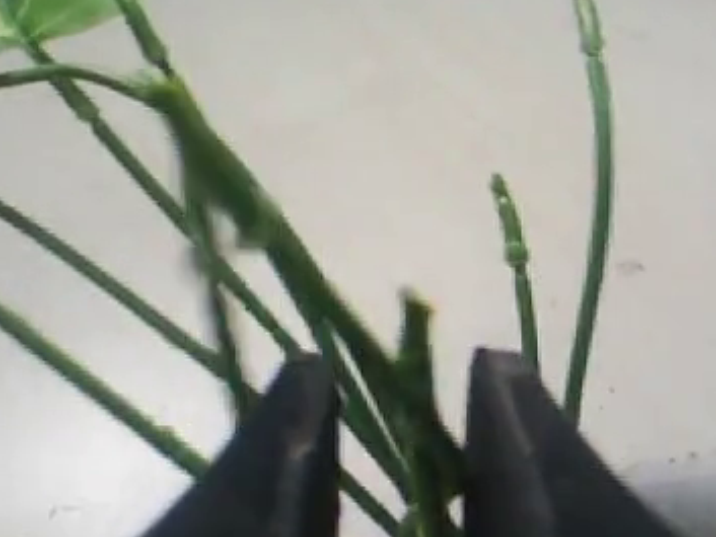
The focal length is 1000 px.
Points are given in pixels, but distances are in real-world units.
spatial distance point 552,179 to point 668,377 ... 0.11 meters
nearer item, point 668,377 vs point 530,3 ... point 668,377
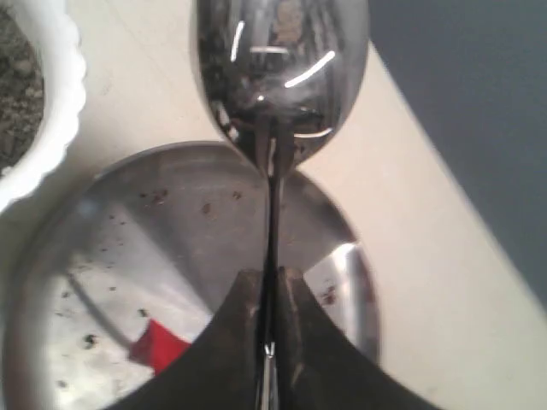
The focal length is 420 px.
spatial distance point 30,284 to point 96,73 ... 0.13 meters
nearer item, point 30,284 vs point 516,278 ... point 30,284
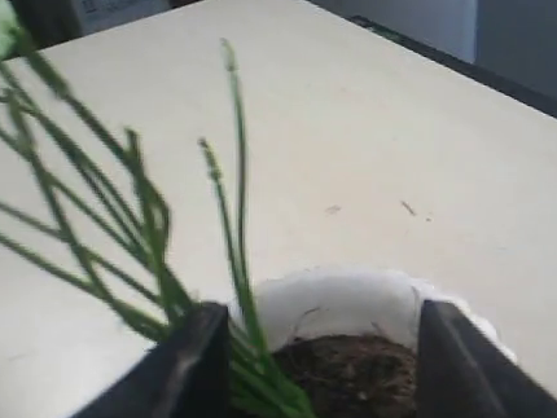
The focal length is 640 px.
spatial distance point 307,154 to point 125,174 ... 0.14 meters
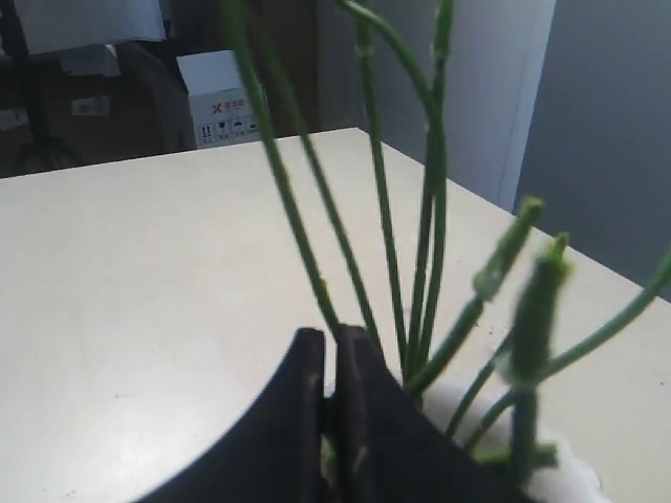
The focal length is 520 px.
spatial distance point 621,137 to point 91,435 ... 0.71 meters
